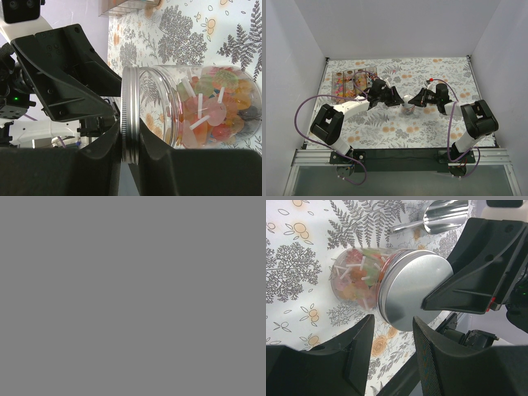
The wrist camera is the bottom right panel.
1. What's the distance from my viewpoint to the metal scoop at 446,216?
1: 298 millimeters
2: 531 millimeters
1
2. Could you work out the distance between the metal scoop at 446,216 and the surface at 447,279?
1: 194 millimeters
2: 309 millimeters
1
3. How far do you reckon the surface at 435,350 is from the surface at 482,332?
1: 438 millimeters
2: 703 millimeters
1
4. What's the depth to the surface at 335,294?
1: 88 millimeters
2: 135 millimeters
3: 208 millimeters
3
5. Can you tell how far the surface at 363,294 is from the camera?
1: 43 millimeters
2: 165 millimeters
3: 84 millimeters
2
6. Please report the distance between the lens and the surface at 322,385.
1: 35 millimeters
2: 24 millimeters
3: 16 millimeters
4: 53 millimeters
4
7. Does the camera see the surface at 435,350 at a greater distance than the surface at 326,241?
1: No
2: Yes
1
